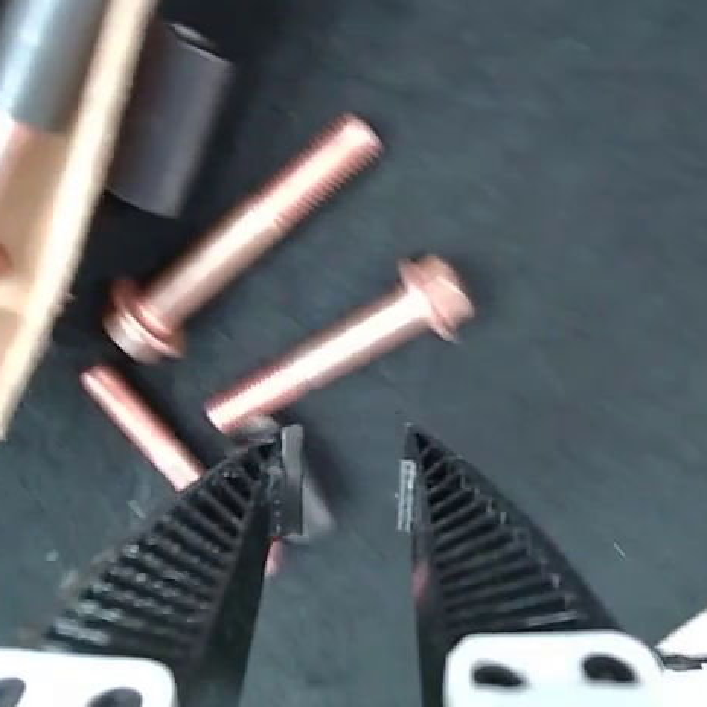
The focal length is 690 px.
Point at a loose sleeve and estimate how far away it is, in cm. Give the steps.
Location: (168, 119)
Endpoints: (139, 209), (198, 32)
Span in the image = sqrt((198 - 139)^2 + (209 - 32)^2) = 187 px
Real span ≈ 3.7 cm
Distance = focal length * real span / span in the image = 690 * 3.7 / 187 = 13.7 cm
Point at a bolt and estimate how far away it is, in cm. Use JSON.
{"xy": [340, 349], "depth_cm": 16.9}
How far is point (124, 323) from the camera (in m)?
0.159
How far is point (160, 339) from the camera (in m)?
0.163
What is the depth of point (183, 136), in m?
0.142
